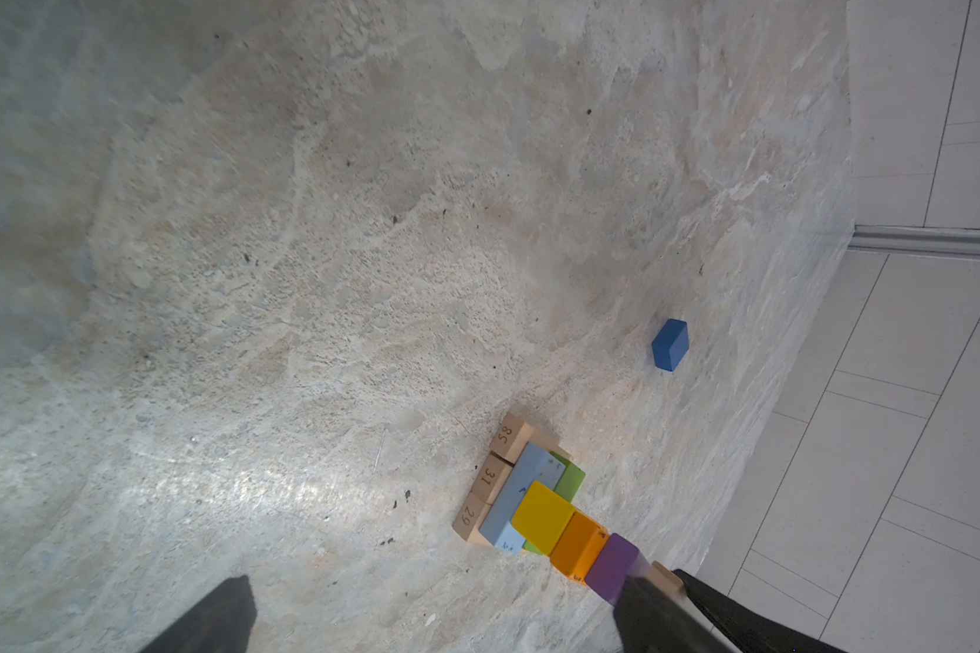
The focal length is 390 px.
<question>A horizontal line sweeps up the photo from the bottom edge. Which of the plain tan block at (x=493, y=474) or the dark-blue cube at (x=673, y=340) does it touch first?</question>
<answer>The plain tan block.</answer>
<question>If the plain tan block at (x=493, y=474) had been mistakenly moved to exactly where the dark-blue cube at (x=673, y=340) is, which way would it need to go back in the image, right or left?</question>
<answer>Left.</answer>
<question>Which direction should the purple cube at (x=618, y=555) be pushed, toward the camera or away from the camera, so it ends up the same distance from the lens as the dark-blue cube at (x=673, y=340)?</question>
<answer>Away from the camera.</answer>
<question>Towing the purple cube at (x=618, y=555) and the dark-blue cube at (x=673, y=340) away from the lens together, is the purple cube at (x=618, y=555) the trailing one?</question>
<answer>Yes.</answer>
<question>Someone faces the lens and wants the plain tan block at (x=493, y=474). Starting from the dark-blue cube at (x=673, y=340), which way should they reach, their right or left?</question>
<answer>Right.</answer>
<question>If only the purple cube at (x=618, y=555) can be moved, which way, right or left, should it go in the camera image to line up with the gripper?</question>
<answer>Left.</answer>
